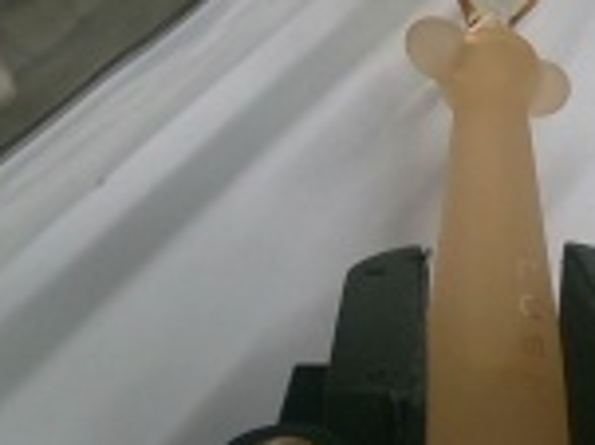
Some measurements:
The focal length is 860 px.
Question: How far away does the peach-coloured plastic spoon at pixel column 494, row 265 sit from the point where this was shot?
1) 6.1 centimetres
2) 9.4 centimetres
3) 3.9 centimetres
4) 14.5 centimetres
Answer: 2) 9.4 centimetres

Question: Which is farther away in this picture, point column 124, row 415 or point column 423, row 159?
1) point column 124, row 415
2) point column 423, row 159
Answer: 2) point column 423, row 159

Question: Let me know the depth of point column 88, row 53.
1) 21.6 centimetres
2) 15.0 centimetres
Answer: 2) 15.0 centimetres

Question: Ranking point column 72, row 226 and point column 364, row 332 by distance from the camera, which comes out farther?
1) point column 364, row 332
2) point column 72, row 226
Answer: 2) point column 72, row 226

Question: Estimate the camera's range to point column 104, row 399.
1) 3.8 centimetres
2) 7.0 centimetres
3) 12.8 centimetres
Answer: 3) 12.8 centimetres

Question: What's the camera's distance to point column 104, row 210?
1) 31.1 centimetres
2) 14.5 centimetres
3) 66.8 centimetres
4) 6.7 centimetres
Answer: 2) 14.5 centimetres

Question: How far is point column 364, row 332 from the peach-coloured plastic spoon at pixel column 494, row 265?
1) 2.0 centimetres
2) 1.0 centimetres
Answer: 1) 2.0 centimetres

